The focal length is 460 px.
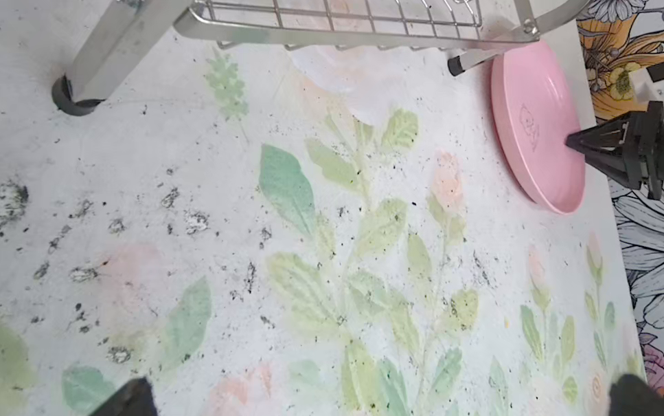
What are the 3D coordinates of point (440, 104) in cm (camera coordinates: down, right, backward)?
(-8.4, 9.4, -38.1)

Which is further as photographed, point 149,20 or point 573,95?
point 573,95

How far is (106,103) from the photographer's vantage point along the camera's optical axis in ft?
0.669

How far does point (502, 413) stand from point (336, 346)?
187 mm

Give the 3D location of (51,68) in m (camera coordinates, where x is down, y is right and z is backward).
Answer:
(-0.053, -0.109, -0.192)

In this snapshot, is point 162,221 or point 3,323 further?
point 162,221

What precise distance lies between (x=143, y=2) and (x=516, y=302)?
0.386 m

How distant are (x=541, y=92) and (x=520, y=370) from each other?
0.309 meters

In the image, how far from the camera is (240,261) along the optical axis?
0.236 m

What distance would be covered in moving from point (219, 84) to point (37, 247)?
0.339ft

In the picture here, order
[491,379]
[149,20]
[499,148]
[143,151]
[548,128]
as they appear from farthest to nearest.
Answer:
[548,128]
[499,148]
[491,379]
[143,151]
[149,20]

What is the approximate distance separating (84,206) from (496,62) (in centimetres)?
38.9

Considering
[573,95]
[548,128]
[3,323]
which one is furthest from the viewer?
[573,95]

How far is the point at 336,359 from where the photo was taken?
0.268 meters

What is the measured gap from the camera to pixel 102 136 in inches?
7.94

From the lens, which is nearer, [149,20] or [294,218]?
[149,20]

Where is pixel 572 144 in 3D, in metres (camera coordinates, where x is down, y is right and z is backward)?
(-0.073, 0.296, -0.532)

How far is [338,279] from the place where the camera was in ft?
0.909

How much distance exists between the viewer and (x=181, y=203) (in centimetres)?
22.1

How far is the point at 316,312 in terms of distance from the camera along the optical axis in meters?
0.264

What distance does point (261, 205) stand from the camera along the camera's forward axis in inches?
9.78

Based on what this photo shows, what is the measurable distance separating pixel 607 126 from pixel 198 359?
19.57 inches

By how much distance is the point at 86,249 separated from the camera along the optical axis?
194 millimetres
